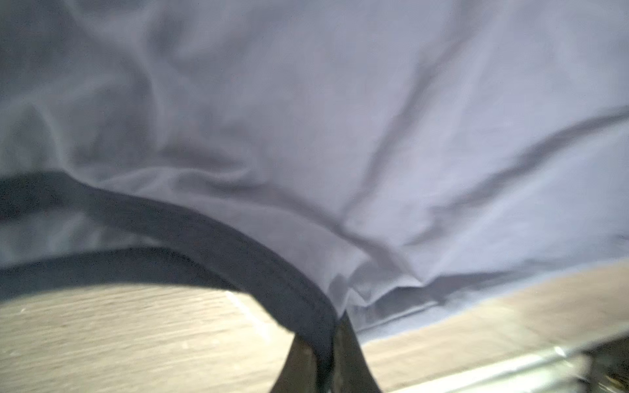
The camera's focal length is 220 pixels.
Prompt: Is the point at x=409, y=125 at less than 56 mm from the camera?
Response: no

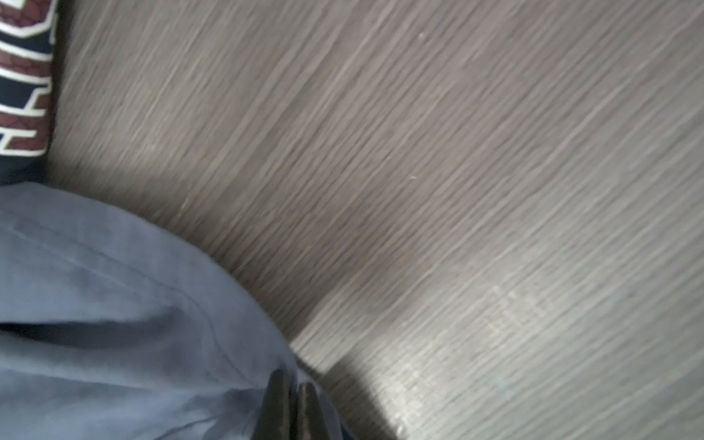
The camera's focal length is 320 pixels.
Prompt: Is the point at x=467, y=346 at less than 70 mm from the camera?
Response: no

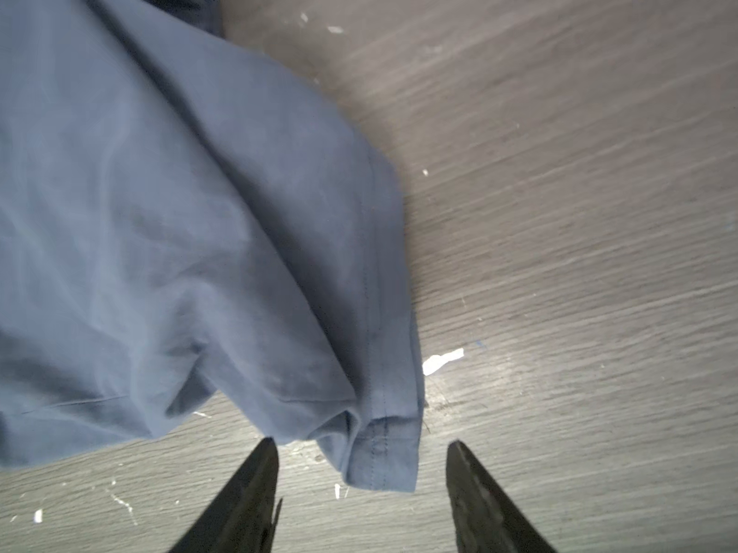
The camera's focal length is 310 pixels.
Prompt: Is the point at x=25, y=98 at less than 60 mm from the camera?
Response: no

